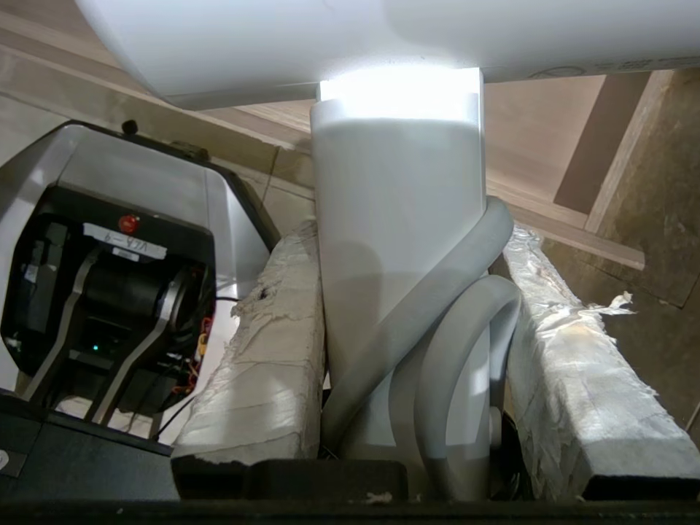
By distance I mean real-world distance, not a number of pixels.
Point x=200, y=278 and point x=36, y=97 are 0.46 metres apart.
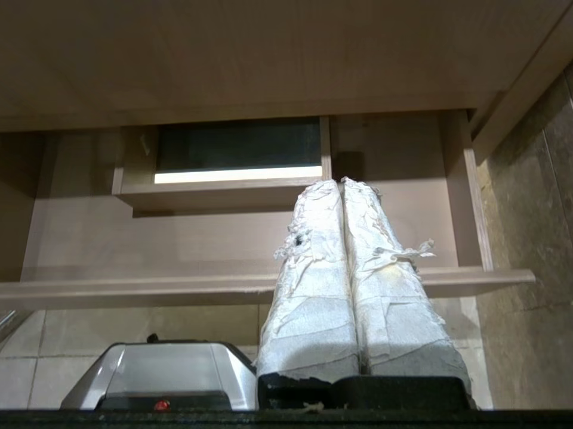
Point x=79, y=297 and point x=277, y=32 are 0.49 metres apart.
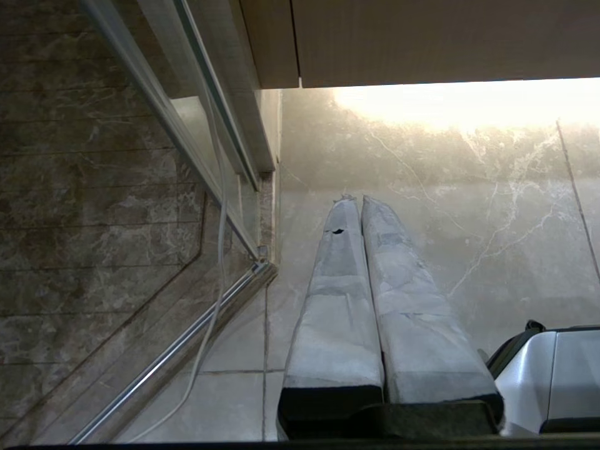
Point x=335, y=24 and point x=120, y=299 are 0.50 metres apart.
